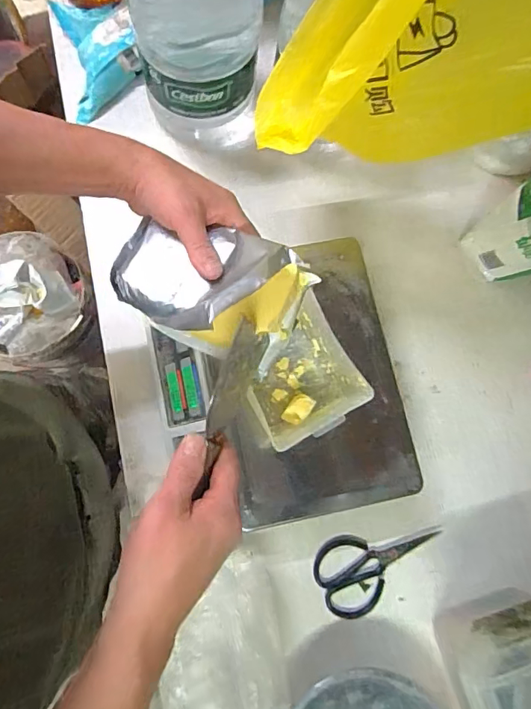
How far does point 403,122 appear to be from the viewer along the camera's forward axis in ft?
1.701

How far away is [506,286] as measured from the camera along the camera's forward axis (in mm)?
771

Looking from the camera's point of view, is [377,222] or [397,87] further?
[377,222]

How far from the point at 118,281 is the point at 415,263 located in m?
0.513

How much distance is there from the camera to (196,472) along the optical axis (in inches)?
14.52

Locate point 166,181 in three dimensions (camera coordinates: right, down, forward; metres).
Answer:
(-0.085, -0.148, 0.392)

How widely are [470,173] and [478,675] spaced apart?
0.684 m

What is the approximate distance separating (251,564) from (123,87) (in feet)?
2.453

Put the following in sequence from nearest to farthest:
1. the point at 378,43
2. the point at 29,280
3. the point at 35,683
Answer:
the point at 35,683, the point at 378,43, the point at 29,280

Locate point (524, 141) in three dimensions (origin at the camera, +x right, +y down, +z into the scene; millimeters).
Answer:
(373, -315, 717)

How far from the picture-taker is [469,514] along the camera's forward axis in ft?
2.326

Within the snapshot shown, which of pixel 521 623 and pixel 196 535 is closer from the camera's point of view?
pixel 196 535

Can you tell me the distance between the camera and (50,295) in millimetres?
1106

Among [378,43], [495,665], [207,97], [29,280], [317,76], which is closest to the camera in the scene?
[378,43]

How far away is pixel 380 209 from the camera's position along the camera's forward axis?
2.547 ft

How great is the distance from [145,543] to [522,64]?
50.5cm

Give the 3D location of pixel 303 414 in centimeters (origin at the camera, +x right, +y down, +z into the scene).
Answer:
(3.9, 6.3, 55.5)

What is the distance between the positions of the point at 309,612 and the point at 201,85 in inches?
28.29

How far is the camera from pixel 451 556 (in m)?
0.698

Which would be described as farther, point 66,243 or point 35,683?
point 66,243

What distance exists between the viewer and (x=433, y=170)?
78.4 centimetres

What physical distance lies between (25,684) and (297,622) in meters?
0.434

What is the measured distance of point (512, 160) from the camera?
76.3cm
